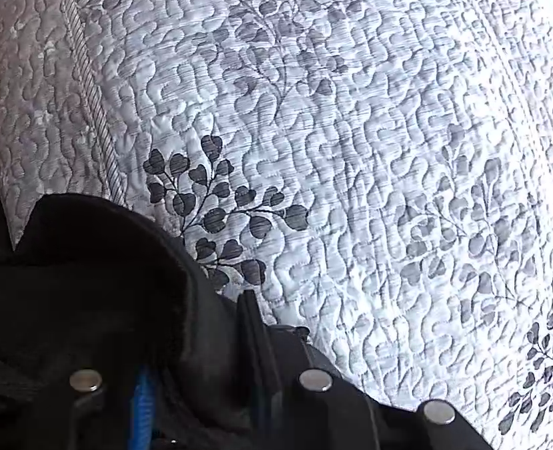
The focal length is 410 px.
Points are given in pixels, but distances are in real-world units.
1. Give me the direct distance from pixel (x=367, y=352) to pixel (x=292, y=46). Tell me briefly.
Around 32.3 centimetres, point to point.
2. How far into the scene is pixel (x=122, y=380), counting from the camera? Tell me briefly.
About 7.9 centimetres.
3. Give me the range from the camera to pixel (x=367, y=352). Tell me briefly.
39.1 centimetres.
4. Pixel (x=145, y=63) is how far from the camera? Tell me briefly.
About 38.3 centimetres.
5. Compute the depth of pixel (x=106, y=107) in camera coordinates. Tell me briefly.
38.6 centimetres.
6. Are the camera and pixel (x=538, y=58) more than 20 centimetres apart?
Yes.
